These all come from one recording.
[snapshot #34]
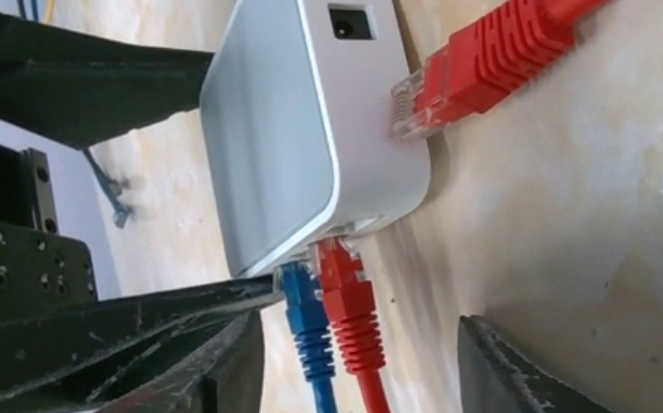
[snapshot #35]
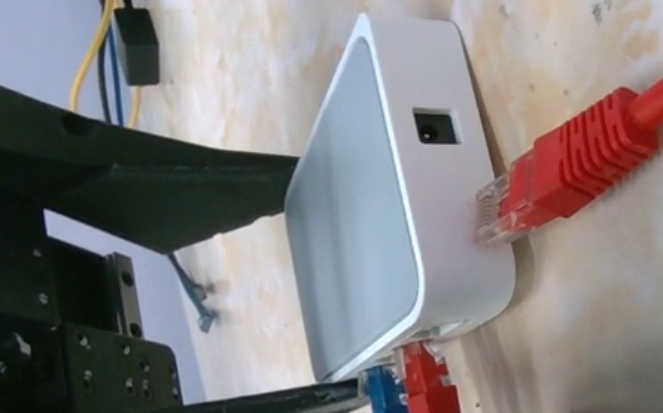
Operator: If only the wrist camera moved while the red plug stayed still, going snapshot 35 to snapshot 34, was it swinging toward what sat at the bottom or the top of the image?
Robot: the bottom
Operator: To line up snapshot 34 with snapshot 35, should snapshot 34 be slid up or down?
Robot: down
